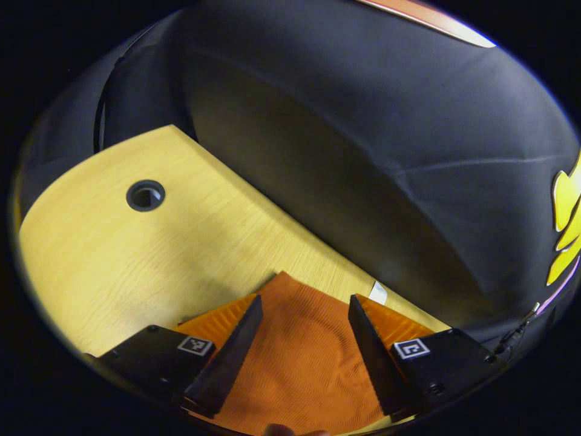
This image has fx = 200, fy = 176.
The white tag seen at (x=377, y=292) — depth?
312 millimetres
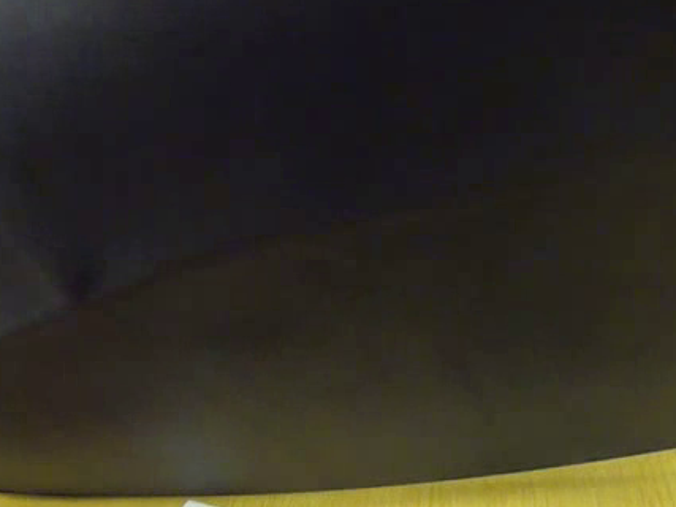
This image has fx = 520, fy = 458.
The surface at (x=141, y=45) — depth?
125 millimetres
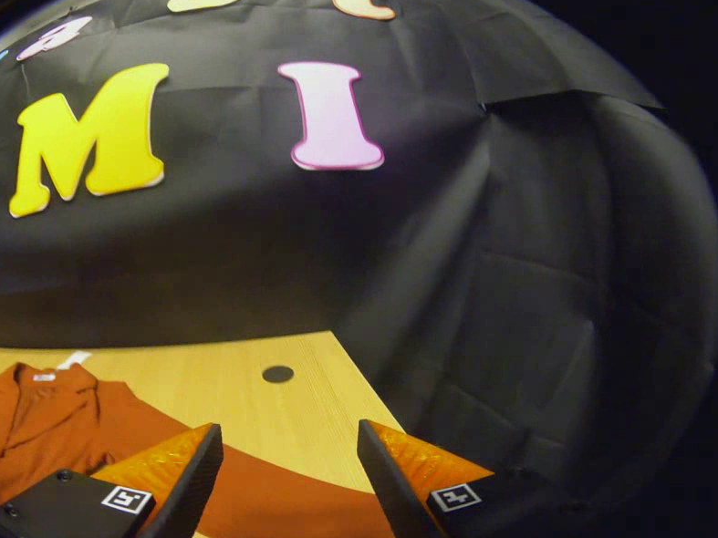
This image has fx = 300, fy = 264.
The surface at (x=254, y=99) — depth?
432 millimetres
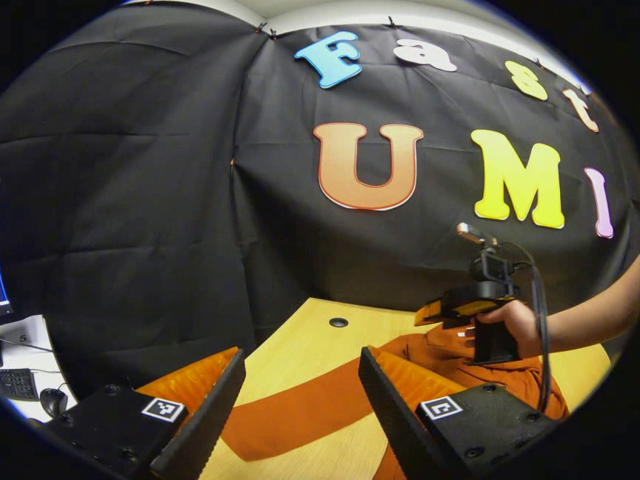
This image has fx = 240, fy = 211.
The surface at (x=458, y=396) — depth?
65 millimetres
